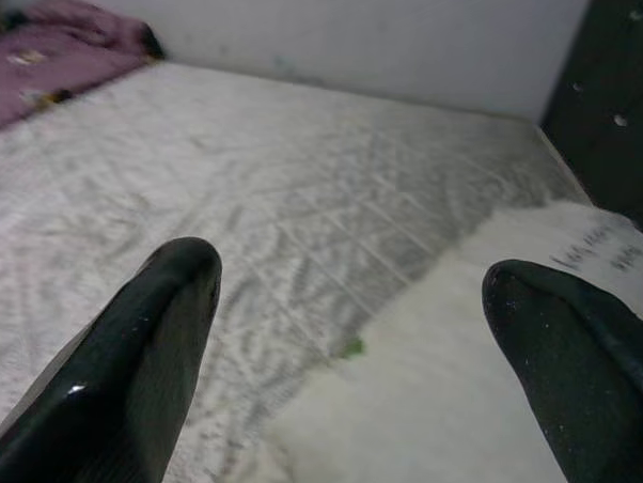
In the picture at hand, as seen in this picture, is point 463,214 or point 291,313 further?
point 463,214

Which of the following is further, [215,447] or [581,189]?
[581,189]

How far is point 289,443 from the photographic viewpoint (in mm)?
365

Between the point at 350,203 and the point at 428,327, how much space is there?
1.500 ft

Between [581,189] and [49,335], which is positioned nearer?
[49,335]

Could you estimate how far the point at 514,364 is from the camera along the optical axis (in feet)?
0.300

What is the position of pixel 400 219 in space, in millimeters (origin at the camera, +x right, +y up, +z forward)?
(147, 41, 807)

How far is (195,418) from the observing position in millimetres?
452

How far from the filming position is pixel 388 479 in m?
0.310

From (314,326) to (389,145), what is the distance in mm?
639

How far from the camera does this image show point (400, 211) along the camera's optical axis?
83.1 centimetres

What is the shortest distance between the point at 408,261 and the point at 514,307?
626 millimetres

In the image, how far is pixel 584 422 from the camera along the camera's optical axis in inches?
2.69

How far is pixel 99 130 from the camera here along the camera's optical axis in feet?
3.188

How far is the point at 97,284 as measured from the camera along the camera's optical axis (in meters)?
0.592

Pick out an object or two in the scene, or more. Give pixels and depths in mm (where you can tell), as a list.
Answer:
- pillow (466, 393): 338 mm
- white wall (359, 29)
- pink blanket (49, 66)

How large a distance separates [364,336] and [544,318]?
36.2 cm

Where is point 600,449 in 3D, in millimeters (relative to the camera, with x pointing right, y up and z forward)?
(43, -32, 65)
